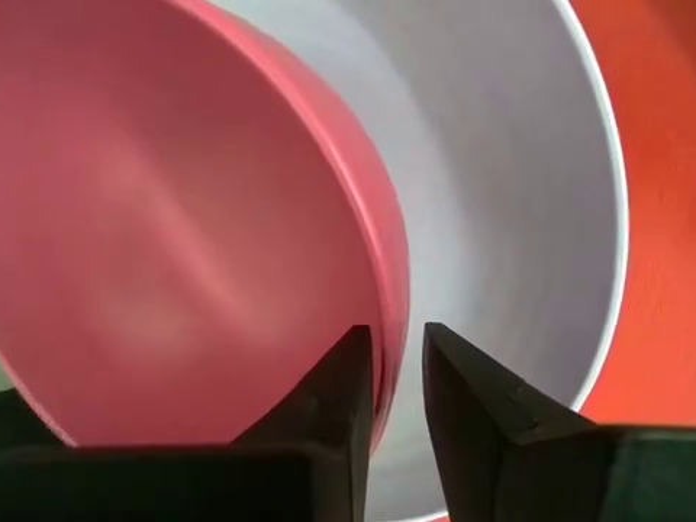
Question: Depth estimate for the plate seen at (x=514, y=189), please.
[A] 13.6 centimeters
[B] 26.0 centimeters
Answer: [A] 13.6 centimeters

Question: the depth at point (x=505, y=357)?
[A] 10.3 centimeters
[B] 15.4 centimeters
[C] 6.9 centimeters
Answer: [B] 15.4 centimeters

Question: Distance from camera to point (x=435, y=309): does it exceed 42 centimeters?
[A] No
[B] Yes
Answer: [A] No

